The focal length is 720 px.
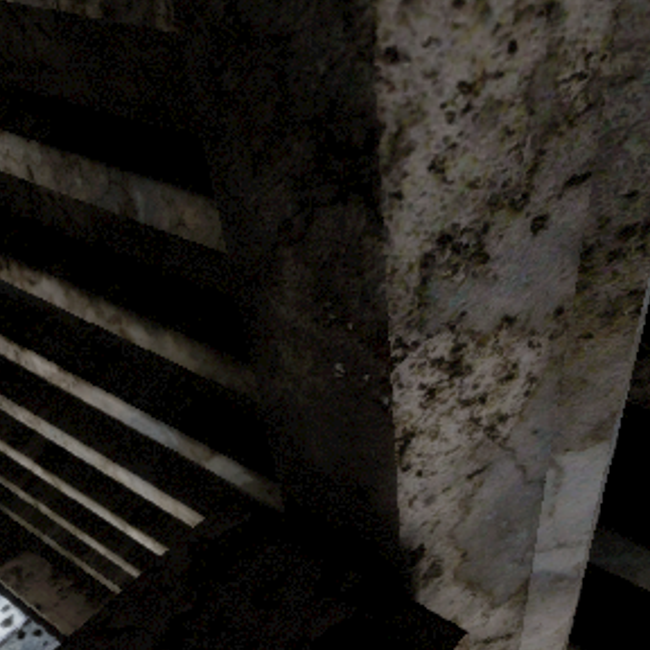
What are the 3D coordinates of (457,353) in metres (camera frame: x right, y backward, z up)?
(0.18, -0.97, -0.04)

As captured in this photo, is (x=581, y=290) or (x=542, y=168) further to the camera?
(x=581, y=290)

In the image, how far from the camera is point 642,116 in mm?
897

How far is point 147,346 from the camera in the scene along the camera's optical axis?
2607mm

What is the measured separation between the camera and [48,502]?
187 inches

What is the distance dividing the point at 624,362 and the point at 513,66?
52 cm

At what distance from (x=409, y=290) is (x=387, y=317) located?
4cm

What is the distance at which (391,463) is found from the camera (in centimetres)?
102

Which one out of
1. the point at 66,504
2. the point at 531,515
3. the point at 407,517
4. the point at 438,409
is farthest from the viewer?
the point at 66,504

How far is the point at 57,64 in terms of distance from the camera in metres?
2.40

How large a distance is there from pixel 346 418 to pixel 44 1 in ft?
4.87

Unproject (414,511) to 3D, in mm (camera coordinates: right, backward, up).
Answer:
(141, -1091, -293)

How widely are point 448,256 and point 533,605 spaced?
96cm

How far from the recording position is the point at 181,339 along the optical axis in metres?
2.43

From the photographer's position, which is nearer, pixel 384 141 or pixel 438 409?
pixel 384 141

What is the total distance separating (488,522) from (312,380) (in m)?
0.44

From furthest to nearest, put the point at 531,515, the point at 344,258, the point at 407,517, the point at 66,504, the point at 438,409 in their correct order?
1. the point at 66,504
2. the point at 531,515
3. the point at 407,517
4. the point at 438,409
5. the point at 344,258

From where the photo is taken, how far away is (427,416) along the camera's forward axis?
3.28 ft

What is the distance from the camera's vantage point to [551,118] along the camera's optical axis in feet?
2.82

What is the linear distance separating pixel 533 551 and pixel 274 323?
734mm

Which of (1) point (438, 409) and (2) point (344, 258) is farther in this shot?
(1) point (438, 409)

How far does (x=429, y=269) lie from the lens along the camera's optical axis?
875mm

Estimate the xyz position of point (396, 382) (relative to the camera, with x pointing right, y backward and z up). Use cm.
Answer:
(10, -94, -8)
